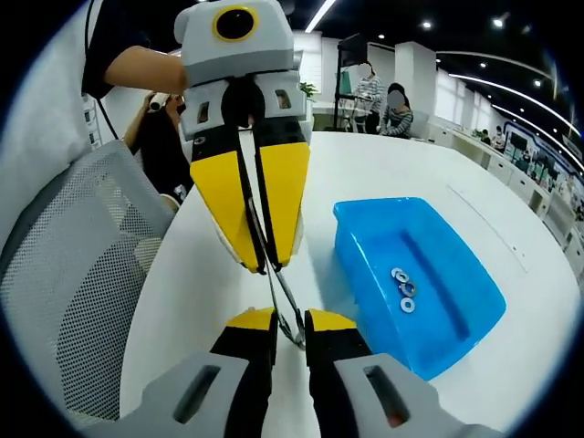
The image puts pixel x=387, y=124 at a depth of 6 ft.
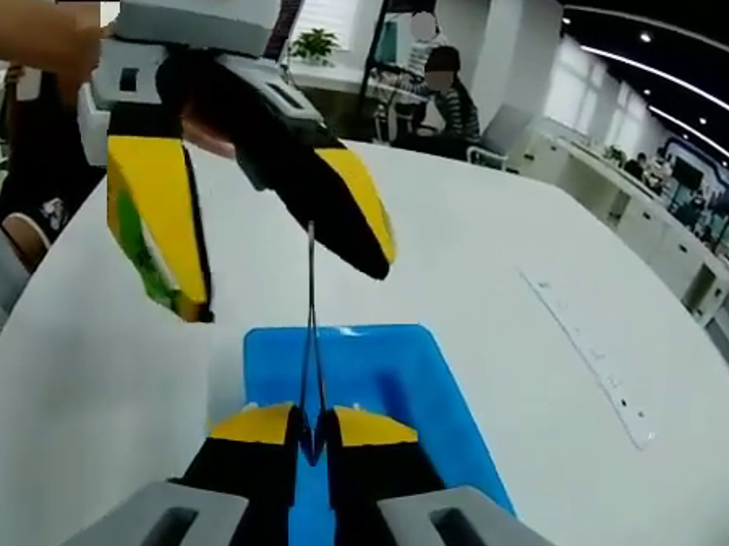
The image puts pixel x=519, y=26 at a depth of 9 ft.
